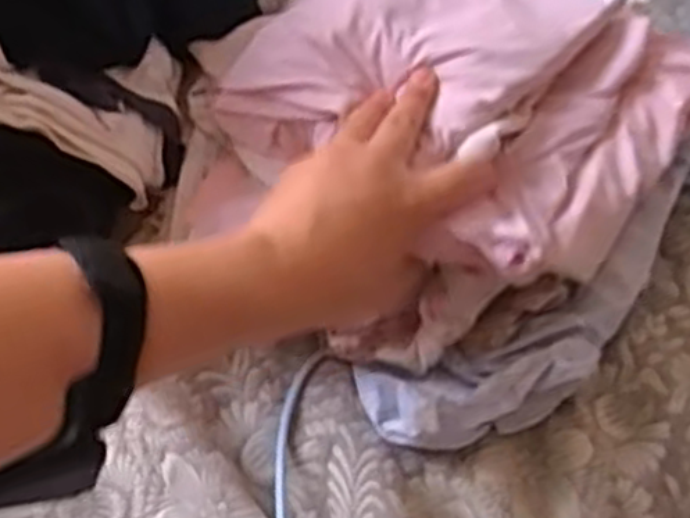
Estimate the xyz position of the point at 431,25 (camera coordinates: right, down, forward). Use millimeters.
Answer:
(47, -129, 588)

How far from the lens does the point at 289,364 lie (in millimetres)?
591

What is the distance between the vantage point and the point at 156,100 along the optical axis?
60.6cm

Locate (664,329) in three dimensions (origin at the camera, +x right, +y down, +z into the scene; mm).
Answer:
(184, 42, 614)

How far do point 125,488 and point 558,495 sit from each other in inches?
9.07

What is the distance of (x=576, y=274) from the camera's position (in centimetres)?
56.0

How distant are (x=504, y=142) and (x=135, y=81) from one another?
0.705ft

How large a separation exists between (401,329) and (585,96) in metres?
0.16

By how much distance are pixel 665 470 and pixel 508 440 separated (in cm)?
8.5

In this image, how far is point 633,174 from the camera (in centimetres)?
57.4

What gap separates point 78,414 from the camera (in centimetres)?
38.5

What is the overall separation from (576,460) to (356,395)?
0.12 metres

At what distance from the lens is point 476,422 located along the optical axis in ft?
1.74

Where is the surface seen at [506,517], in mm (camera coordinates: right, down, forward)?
(82, 133, 528)

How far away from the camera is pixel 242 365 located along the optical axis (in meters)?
0.58

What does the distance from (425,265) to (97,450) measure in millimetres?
197

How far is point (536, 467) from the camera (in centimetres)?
55.7

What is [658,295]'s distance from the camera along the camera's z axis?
0.63 meters
